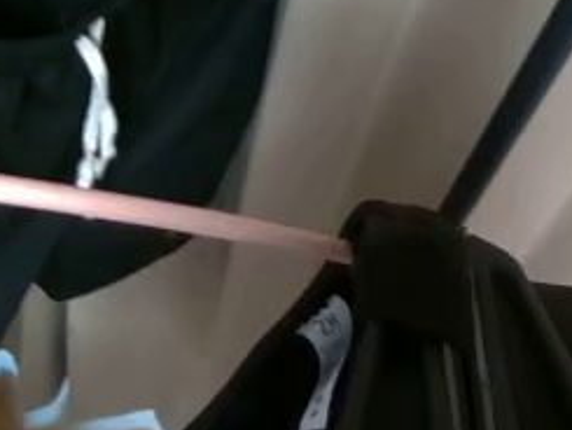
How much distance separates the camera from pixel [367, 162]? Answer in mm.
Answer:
From the viewpoint of this photo, pixel [367, 162] is 807 mm away.
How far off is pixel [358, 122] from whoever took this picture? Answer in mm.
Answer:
In camera coordinates, pixel [358, 122] has a depth of 772 mm.
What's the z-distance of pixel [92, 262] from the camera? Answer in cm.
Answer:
The z-distance from the camera to pixel [92, 262] is 76.8 cm.
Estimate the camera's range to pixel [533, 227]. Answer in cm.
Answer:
From the viewpoint of this photo, pixel [533, 227] is 80.9 cm away.
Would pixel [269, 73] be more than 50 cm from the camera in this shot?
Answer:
Yes
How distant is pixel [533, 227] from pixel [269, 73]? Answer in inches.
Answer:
In the real scene, pixel [269, 73] and pixel [533, 227] are separated by 13.0 in, point to point.
